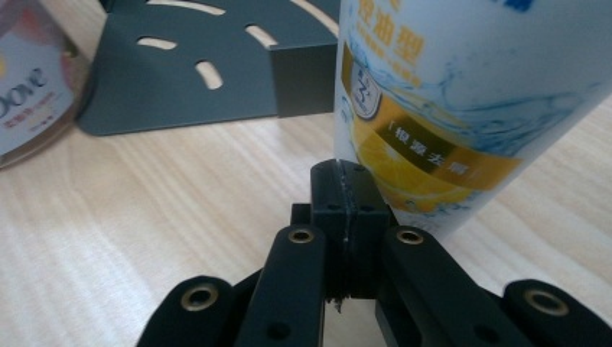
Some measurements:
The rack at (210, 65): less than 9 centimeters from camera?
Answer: no
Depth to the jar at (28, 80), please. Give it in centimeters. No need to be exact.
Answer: Approximately 13 centimeters.
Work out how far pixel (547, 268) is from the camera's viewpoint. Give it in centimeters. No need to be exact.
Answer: It's roughly 12 centimeters from the lens.
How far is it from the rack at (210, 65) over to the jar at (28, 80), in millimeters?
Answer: Approximately 79 millimeters.
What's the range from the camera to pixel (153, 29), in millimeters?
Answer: 190 millimeters, roughly.
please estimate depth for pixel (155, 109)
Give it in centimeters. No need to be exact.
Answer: About 16 centimeters.
